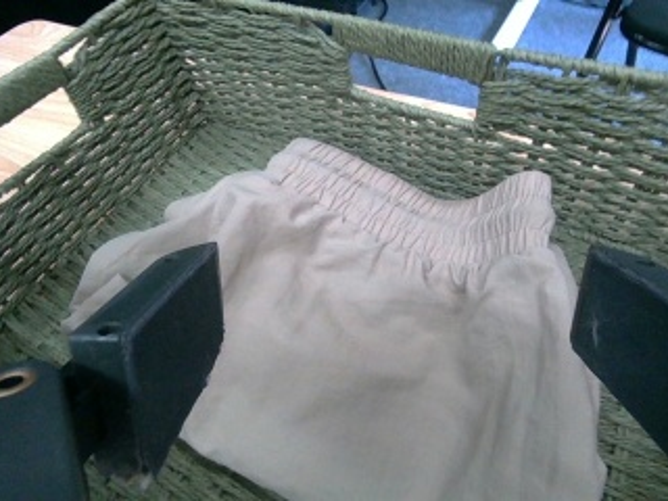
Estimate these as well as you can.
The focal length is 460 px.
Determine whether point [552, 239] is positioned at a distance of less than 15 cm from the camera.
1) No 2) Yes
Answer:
1)
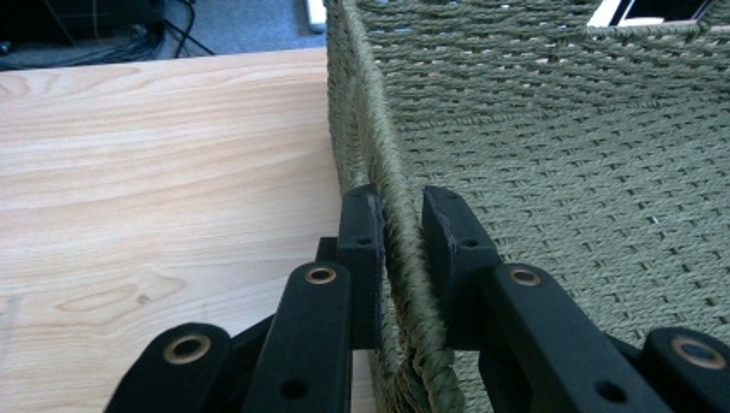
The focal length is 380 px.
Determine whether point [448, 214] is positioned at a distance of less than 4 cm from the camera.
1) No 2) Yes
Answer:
1)
